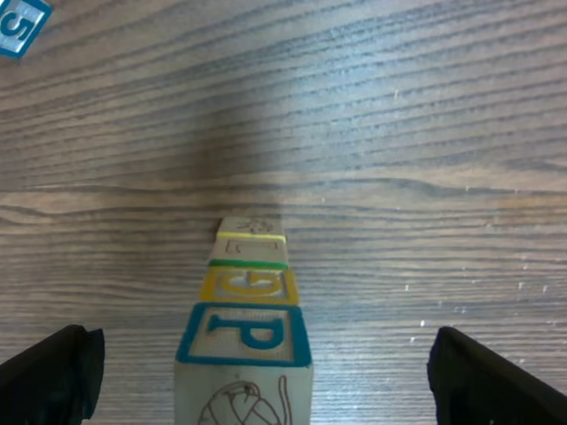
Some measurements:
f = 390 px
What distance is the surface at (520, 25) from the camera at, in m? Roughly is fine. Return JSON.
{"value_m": 0.18}
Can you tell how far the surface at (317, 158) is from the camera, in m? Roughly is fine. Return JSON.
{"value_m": 0.19}
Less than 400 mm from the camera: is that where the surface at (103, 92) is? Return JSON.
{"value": true}
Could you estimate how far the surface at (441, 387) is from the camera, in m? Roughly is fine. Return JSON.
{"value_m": 0.09}
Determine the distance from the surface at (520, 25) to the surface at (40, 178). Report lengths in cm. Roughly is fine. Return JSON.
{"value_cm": 24}
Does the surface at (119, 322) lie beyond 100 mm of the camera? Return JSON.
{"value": true}
